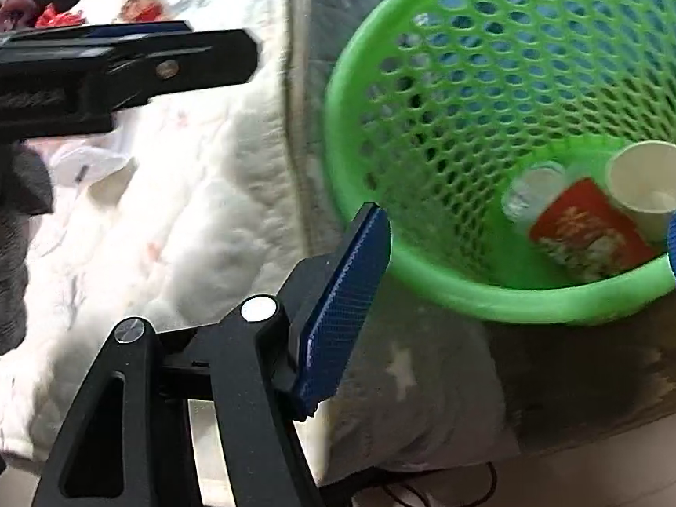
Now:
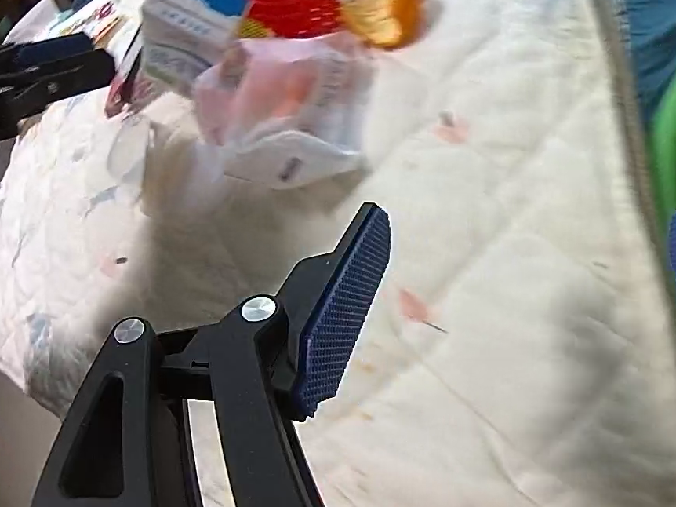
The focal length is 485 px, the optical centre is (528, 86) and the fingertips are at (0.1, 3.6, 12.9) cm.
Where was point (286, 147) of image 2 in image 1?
[78, 158]
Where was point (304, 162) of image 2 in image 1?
[91, 166]
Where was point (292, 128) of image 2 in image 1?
[86, 145]
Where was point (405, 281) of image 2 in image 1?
[149, 235]
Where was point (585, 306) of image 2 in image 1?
[240, 221]
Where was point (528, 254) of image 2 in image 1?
[213, 193]
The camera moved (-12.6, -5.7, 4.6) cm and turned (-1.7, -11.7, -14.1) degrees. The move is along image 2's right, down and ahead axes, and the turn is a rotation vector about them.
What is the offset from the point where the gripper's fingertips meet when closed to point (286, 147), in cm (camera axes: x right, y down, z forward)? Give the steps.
Same point in image 1: (78, 158)
Lens distortion: too large to triangulate
Estimated depth ≈ 21.3 cm
Right of the camera ≈ -11.8 cm
Down from the camera ≈ 2.9 cm
Offset = (right, down, depth) − fingertips = (-11.8, 2.9, 21.3) − (0.1, 3.6, 12.9) = (-11.9, -0.7, 8.4) cm
Between the fingers? no
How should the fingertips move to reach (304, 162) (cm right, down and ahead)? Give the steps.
Same point in image 1: (91, 166)
Lens distortion: too large to triangulate
Estimated depth ≈ 21.8 cm
Right of the camera ≈ -11.0 cm
Down from the camera ≈ 3.7 cm
Offset = (right, down, depth) − fingertips = (-11.0, 3.7, 21.8) − (0.1, 3.6, 12.9) = (-11.1, 0.1, 8.9) cm
Between the fingers? no
